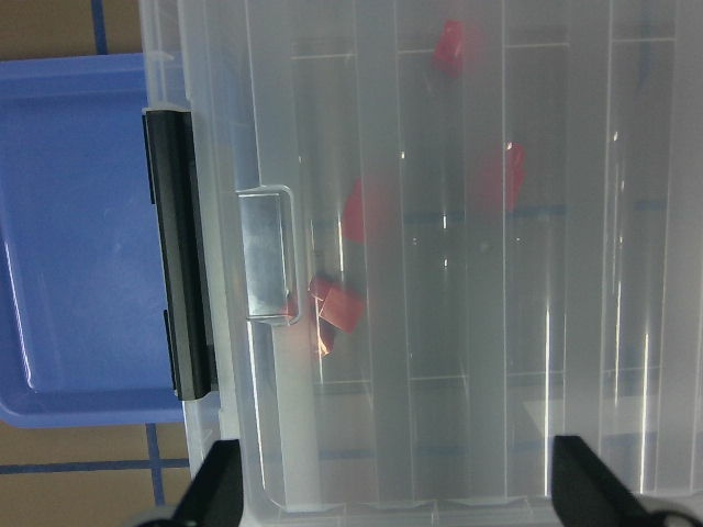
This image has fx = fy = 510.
the surface at x=19, y=211 distance from lens:
44.7 centimetres.
the surface at x=55, y=500 distance from lens:
50.7 centimetres.
the surface at x=131, y=395 distance from lens:
47.5 centimetres.
the surface at x=58, y=448 distance from lens:
49.5 centimetres.
the surface at x=191, y=320 distance from lens:
23.0 centimetres.
the surface at x=9, y=338 distance from lens:
46.1 centimetres.
